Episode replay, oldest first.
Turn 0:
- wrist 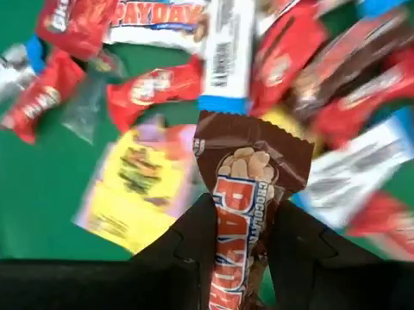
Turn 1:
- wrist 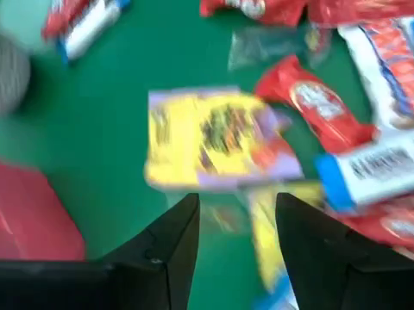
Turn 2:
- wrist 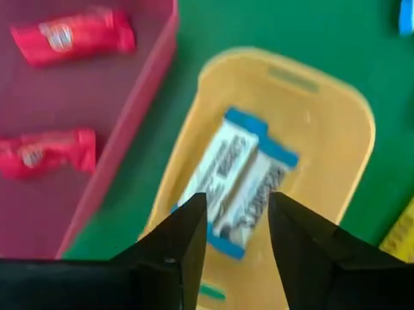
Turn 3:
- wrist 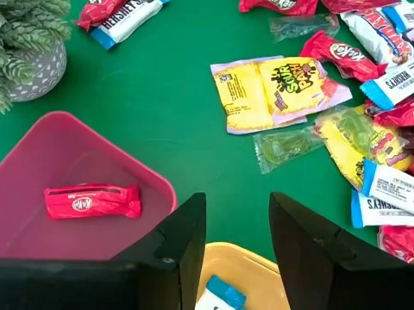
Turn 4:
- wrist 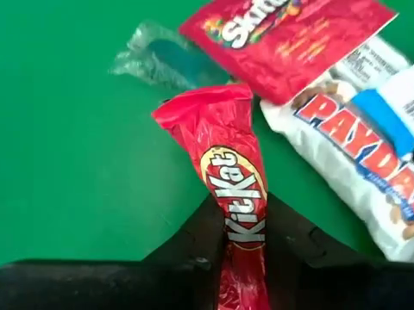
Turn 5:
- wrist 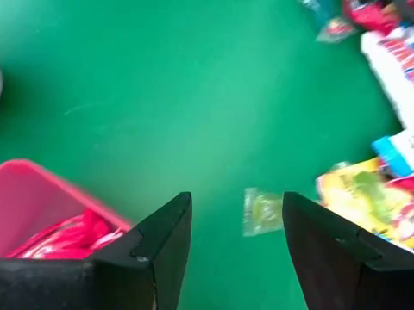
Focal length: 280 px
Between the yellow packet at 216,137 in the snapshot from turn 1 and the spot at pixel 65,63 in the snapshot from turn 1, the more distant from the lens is the spot at pixel 65,63 in the snapshot from turn 1.
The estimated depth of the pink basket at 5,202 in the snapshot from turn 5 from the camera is 189 millimeters.
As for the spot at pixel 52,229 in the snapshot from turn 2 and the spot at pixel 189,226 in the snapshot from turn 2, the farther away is the spot at pixel 52,229 in the snapshot from turn 2.
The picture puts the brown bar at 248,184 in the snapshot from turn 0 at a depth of 85 millimeters.
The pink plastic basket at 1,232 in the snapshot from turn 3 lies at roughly 239 millimeters from the camera.
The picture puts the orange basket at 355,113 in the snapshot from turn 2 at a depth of 159 millimeters.
